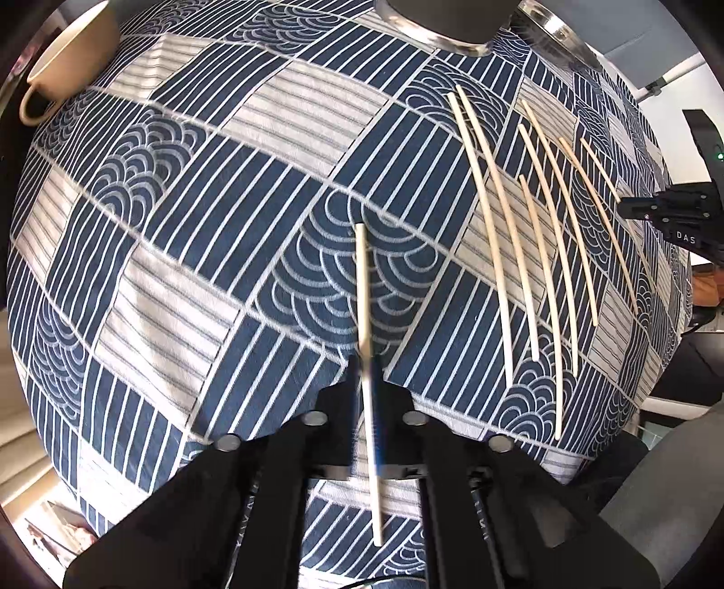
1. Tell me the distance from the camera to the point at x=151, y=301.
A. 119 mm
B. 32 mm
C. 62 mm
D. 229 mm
A
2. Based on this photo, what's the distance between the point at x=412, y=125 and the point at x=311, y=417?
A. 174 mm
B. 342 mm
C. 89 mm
A
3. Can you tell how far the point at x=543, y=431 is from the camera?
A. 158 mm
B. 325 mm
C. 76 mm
A
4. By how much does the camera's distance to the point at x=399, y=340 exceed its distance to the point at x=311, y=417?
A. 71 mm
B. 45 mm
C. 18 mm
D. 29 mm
A
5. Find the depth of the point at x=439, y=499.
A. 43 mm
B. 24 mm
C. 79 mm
A
